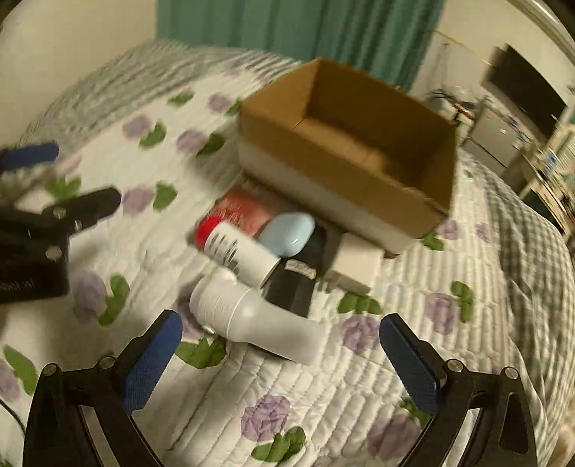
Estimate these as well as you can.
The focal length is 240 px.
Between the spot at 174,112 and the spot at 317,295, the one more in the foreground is the spot at 317,295.
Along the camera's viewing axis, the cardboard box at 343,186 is 0.201 metres out.
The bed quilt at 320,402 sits 0.159 metres from the camera.
